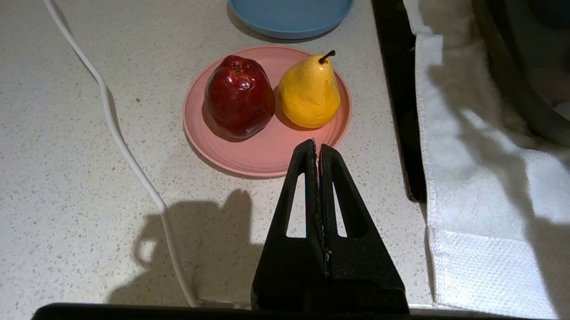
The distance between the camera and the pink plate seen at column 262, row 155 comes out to 0.318 m.
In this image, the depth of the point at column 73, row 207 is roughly 0.289 m.
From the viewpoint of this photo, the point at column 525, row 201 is 0.293 m away.
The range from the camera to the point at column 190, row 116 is 0.326 m.
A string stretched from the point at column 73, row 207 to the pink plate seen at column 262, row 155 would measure 0.196 m.
